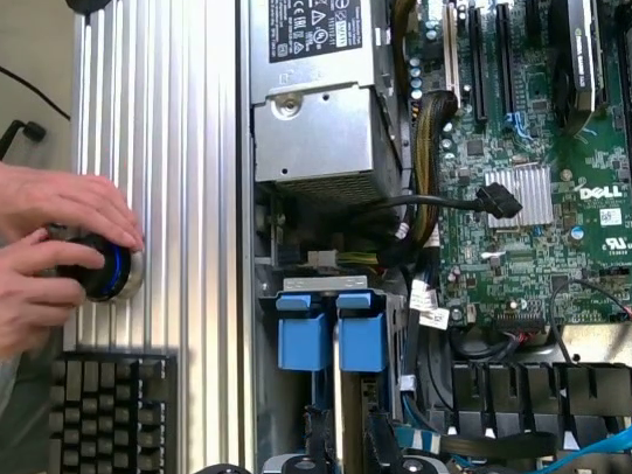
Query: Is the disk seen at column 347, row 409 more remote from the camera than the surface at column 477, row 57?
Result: no
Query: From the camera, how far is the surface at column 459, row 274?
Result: 34.5 centimeters
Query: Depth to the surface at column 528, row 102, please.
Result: 35.6 centimeters
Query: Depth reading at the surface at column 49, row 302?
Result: 36.7 centimeters
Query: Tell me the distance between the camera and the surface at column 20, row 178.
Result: 40.4 centimeters
